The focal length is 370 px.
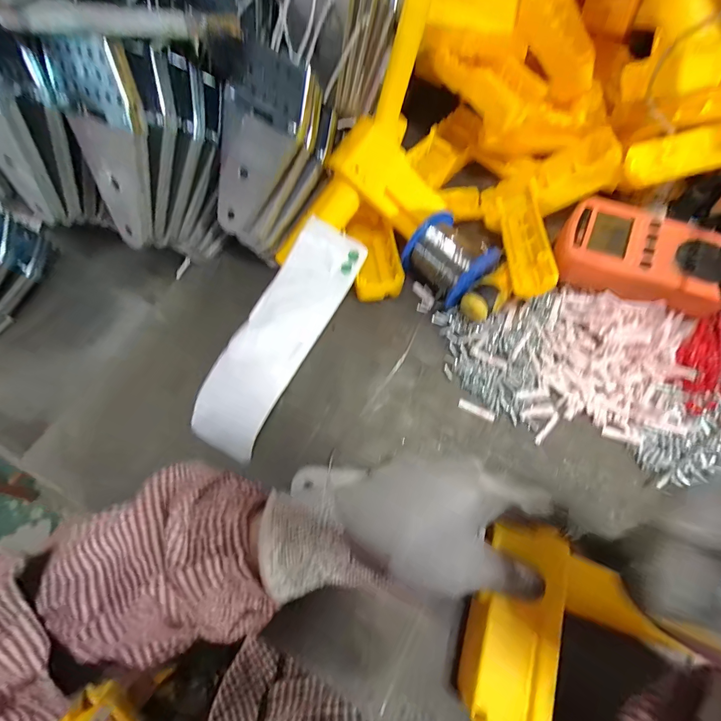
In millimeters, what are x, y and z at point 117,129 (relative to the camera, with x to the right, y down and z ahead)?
(-166, -158, 253)

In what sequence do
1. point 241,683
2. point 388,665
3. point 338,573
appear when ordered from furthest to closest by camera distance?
point 241,683, point 388,665, point 338,573

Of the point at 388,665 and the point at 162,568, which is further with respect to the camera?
the point at 388,665

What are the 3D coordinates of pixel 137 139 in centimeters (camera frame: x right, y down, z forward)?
(-15.1, -15.0, 25.1)

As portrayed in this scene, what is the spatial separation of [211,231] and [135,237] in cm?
7.0

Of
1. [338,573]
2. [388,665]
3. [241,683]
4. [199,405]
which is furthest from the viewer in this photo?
[241,683]

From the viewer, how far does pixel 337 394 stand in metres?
0.322

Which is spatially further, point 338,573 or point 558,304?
point 558,304

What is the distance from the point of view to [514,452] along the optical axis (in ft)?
0.998

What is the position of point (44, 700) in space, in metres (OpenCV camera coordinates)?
(-0.171, 0.184, 0.200)

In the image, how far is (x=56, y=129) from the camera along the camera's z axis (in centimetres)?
27.4

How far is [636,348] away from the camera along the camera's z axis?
0.990 ft

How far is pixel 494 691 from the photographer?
21.0cm

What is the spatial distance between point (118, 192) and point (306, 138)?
0.153 m

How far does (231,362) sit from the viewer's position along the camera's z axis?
0.307 metres

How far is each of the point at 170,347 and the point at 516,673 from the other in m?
0.389

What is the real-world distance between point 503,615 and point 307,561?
130mm

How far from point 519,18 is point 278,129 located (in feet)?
0.756

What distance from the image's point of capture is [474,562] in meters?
0.203

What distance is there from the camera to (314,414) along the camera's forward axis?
1.048 feet

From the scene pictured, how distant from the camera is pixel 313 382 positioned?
0.324 meters

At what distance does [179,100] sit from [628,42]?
440mm

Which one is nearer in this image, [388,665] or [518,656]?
[518,656]
